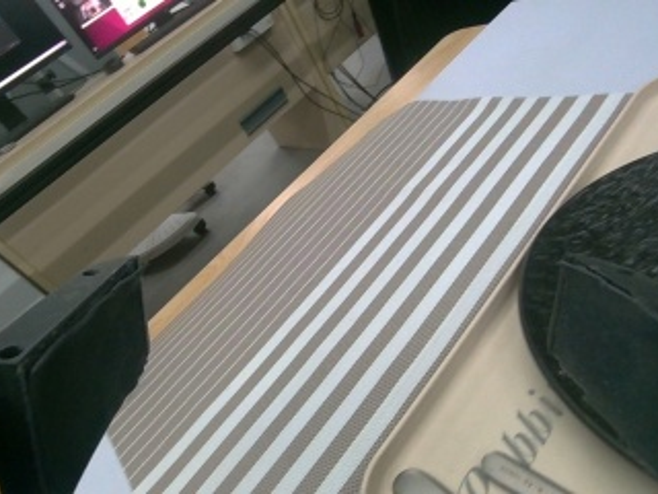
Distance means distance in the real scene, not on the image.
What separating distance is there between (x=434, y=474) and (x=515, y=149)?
0.264 metres

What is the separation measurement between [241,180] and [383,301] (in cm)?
191.6

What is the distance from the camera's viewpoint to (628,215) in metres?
0.251

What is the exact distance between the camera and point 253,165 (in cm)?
220.2

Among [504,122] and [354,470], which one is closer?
[354,470]

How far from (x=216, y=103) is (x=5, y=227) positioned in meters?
0.716

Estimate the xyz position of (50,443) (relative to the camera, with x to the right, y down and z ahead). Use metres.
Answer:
(-0.039, 0.028, 0.060)

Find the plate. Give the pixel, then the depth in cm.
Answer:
[654,221], 24.2 cm

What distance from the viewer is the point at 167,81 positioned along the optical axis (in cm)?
102.3

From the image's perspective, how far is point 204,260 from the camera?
1.742 meters

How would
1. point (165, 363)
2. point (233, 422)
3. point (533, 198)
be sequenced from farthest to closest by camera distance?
point (165, 363) → point (533, 198) → point (233, 422)

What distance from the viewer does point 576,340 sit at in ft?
0.299

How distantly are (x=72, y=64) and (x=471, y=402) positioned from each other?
1809mm

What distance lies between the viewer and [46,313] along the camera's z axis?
67 millimetres

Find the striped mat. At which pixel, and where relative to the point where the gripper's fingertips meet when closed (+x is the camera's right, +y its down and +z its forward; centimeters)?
(356, 278), offset (1.9, 1.7, 23.2)

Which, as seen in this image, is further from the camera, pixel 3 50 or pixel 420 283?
pixel 3 50

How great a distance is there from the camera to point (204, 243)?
6.025ft

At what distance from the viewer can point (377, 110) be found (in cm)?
60.0

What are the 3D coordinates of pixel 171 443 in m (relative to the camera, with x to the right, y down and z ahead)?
(-0.111, 0.139, 0.307)
